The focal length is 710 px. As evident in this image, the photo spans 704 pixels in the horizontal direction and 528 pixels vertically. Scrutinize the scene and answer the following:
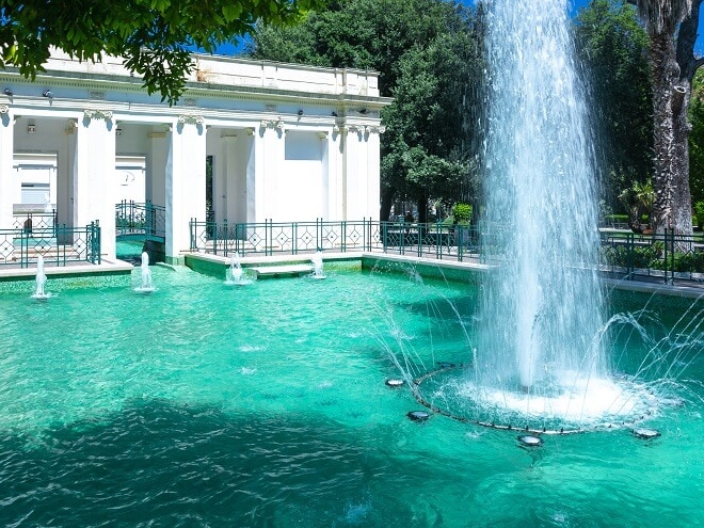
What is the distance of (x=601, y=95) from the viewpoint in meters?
27.3

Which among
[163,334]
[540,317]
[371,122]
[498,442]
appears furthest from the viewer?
[371,122]

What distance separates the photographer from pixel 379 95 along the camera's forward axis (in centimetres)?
2711

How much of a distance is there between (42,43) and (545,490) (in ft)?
15.8

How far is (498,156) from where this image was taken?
34.9 ft

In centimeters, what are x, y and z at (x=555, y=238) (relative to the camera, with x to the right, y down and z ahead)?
(277, -36, 978)

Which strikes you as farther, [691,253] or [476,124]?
[476,124]

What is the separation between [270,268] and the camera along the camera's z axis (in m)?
19.9

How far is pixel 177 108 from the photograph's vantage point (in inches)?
909

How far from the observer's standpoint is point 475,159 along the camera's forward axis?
90.1ft

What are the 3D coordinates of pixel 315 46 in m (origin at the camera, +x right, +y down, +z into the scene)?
(-1.59, -9.35, 30.09)

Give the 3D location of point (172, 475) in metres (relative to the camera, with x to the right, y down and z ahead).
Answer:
(-1.39, 1.62, 5.49)

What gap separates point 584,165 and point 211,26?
271 inches

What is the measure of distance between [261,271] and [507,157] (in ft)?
34.2

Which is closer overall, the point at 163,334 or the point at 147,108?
the point at 163,334

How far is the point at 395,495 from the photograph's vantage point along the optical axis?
5.17 m

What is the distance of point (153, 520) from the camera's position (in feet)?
15.5

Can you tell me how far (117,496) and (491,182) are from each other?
7890 mm

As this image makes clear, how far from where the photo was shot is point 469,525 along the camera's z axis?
4767 mm

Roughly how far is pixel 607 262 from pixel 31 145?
22.6 m

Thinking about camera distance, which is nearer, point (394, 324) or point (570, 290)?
point (570, 290)

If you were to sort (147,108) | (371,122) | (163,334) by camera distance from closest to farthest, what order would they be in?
(163,334)
(147,108)
(371,122)

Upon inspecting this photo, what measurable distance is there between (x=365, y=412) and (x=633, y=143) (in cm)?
2380
